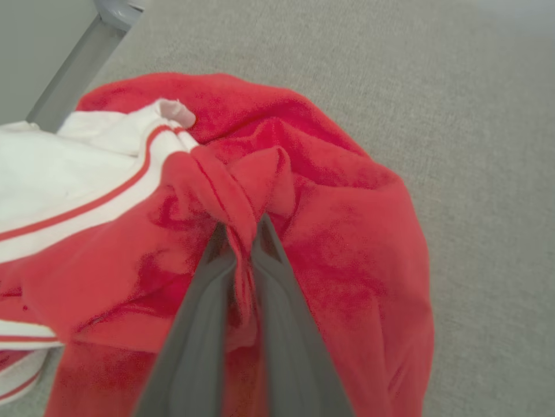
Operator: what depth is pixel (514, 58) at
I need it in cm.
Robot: 24.3 centimeters
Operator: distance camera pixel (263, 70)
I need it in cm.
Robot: 20.9 centimeters
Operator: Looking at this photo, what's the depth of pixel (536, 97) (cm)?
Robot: 22.6 centimeters
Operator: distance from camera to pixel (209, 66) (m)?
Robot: 0.205 meters
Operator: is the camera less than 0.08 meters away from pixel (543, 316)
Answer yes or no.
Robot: no
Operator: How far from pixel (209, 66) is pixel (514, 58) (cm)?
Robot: 25.7 centimeters
